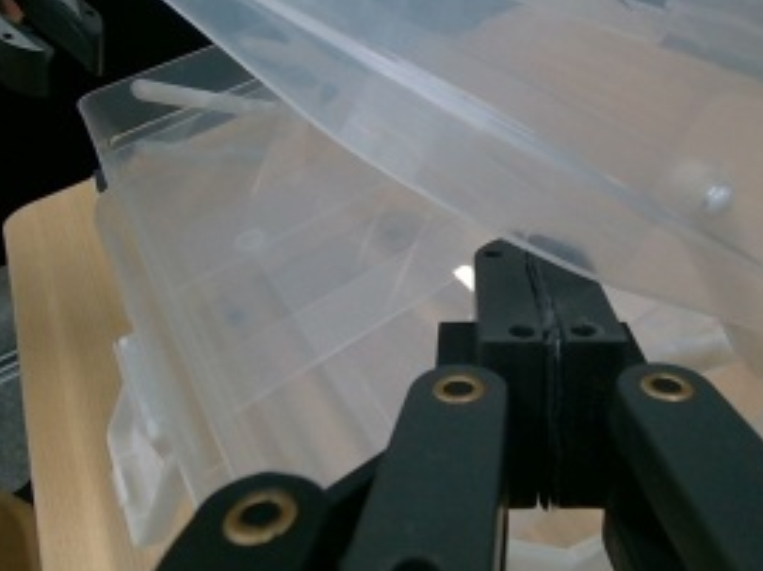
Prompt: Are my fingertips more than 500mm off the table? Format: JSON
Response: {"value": false}

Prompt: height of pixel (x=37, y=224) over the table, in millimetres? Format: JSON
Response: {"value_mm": 0}

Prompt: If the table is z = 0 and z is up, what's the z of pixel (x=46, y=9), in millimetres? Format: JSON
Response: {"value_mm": 208}

